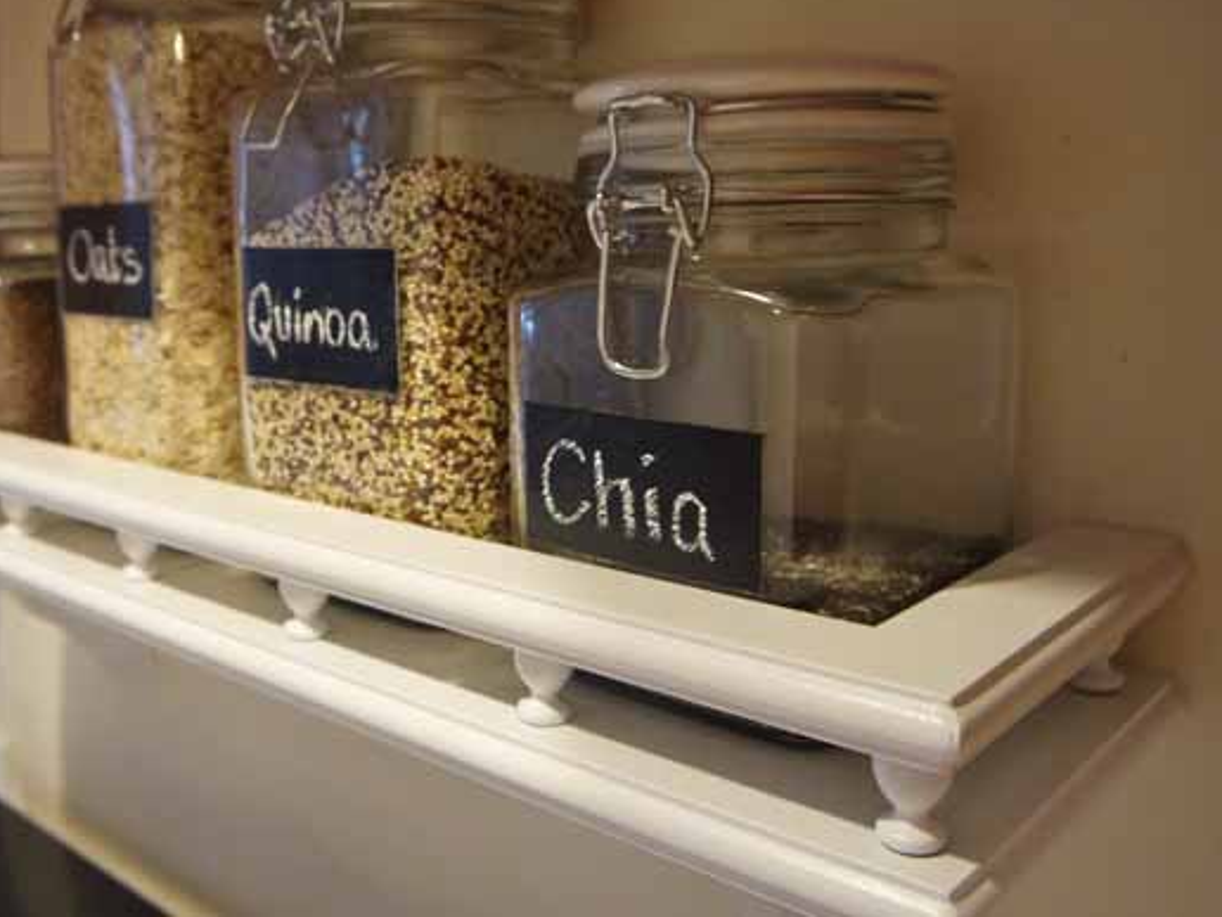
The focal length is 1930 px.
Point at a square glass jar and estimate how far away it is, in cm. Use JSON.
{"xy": [768, 344], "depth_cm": 47.9}
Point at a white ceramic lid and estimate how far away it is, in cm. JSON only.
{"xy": [766, 77], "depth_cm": 48.6}
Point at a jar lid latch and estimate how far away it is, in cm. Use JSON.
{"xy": [640, 204], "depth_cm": 51.1}
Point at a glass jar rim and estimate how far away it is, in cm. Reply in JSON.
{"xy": [775, 126], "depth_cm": 49.2}
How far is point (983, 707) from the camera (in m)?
0.43
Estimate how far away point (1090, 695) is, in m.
0.52
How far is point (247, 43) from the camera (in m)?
0.65
